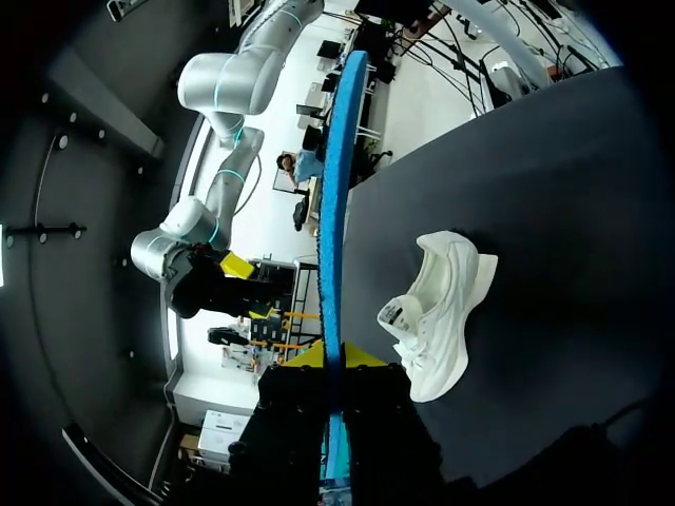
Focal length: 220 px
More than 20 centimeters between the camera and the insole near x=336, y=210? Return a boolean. false
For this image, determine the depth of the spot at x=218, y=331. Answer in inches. 92.9 inches
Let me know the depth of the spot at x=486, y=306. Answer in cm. 27.2 centimeters
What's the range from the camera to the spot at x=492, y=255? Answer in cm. 26.4 centimeters
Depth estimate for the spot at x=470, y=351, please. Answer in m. 0.280 meters
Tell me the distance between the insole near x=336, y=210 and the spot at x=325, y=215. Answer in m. 0.004 meters
